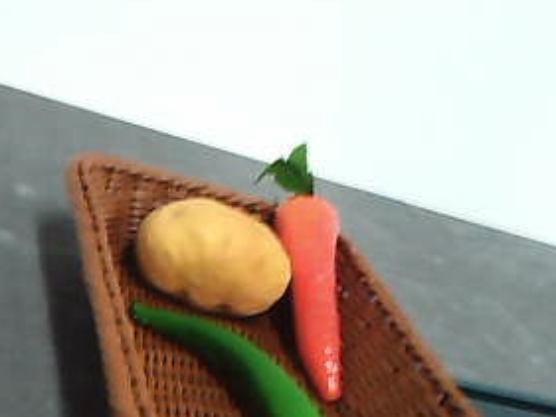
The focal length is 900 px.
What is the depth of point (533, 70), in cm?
88.0
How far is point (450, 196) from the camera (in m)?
0.944
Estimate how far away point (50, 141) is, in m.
0.682
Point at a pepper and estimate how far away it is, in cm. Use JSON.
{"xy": [246, 380], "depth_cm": 44.5}
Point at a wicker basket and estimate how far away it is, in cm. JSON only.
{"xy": [177, 406], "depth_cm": 43.6}
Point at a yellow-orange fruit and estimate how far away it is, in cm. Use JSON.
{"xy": [212, 253], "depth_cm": 49.7}
